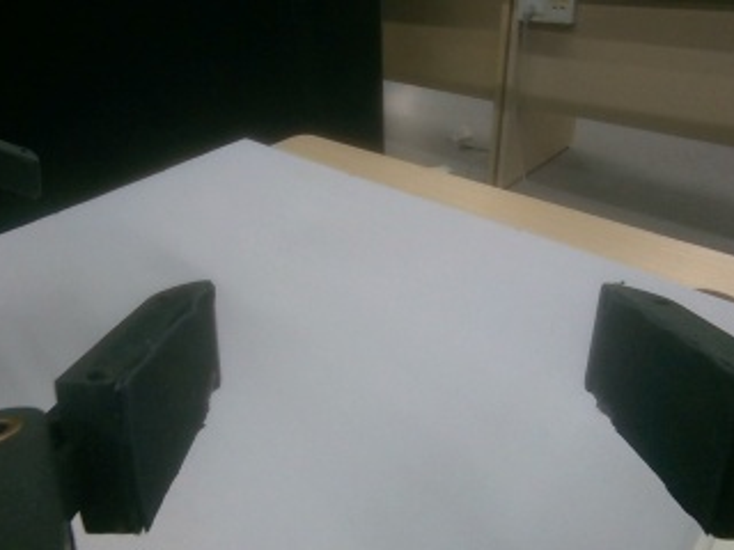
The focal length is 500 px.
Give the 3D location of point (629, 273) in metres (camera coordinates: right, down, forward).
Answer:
(0.194, -0.001, 0.370)

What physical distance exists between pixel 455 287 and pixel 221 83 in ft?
4.091

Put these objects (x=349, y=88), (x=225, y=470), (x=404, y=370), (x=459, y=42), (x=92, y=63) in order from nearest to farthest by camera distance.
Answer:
(x=225, y=470) < (x=404, y=370) < (x=92, y=63) < (x=349, y=88) < (x=459, y=42)

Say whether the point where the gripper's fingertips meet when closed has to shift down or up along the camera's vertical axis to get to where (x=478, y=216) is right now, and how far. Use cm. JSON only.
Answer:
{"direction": "up", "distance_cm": 6.0}

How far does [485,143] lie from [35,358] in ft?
7.153

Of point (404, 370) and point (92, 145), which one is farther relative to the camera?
point (92, 145)

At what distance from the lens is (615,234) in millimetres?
448

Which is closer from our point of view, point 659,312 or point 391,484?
point 659,312

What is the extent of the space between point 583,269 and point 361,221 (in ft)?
0.636

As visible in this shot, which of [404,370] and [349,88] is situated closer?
[404,370]

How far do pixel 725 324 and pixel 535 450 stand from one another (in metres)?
0.165

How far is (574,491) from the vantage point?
0.764 feet

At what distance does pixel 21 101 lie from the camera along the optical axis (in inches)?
38.56

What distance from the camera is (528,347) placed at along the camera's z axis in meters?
0.313

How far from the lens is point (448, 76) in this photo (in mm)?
1799

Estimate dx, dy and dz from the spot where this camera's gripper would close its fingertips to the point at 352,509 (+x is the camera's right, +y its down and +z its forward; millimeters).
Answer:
(-14, 104, 121)

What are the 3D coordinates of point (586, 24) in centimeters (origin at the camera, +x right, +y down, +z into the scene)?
(62.4, -71.6, 142.3)

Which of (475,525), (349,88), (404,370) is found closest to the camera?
(475,525)

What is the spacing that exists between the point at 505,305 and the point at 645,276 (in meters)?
0.110

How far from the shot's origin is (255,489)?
245mm

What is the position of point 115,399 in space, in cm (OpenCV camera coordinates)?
(-3.2, 1.6, 6.2)

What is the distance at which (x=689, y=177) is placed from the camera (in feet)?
6.181

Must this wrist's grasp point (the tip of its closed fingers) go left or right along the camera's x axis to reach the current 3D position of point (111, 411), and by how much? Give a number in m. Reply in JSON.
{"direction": "left", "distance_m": 0.039}

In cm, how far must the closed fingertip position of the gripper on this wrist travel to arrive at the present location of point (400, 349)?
21.2

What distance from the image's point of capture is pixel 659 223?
5.366ft

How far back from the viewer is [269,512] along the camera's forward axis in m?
0.235

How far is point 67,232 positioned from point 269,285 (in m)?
0.237
